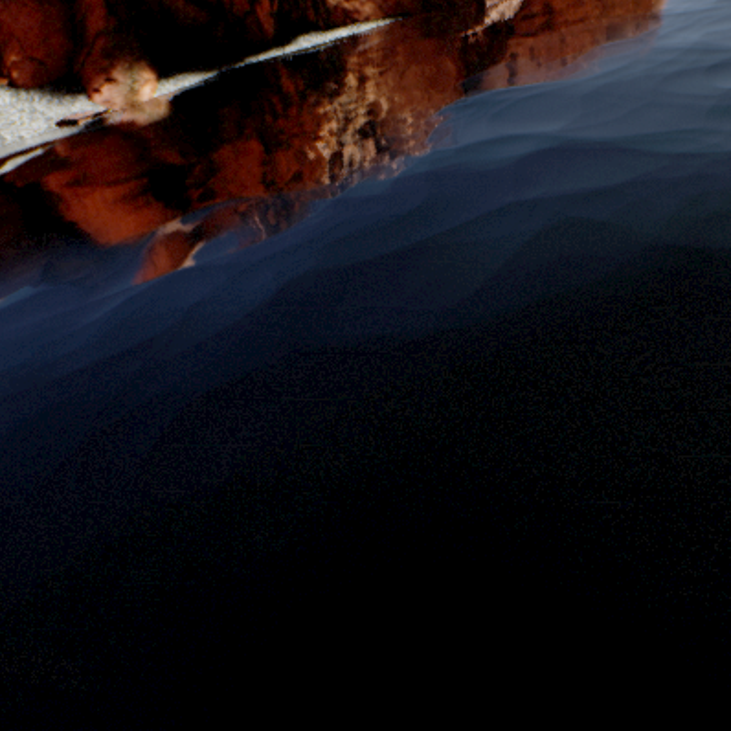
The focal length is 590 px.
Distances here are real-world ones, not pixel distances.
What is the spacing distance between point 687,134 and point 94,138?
2921cm

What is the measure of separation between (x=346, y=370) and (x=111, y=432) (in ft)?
15.3

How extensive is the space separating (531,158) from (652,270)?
728 centimetres

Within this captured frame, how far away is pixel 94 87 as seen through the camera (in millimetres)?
39612

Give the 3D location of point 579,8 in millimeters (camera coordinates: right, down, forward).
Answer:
(11612, -19164, 31046)

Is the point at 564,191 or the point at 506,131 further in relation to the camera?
the point at 506,131

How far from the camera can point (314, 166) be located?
21.4 meters

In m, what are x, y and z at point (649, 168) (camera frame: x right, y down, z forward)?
(7.44, -5.16, 14.66)

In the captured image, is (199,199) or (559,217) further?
(199,199)

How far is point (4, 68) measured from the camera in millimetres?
42006

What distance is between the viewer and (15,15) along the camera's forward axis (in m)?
41.9

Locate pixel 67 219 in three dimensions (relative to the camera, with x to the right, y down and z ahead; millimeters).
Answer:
(-10592, -5257, 23413)

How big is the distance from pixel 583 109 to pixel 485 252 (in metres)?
9.33

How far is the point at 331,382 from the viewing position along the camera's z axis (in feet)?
37.0

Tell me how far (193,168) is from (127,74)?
19062 millimetres

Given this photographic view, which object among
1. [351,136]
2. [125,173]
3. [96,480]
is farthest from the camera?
[125,173]

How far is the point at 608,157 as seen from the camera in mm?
15807

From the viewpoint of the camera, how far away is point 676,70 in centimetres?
1991

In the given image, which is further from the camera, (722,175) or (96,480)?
(722,175)

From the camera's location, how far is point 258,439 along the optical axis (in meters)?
10.6

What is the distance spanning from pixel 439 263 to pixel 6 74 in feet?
132

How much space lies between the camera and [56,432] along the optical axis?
12.5m

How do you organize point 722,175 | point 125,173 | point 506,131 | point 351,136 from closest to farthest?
1. point 722,175
2. point 506,131
3. point 351,136
4. point 125,173
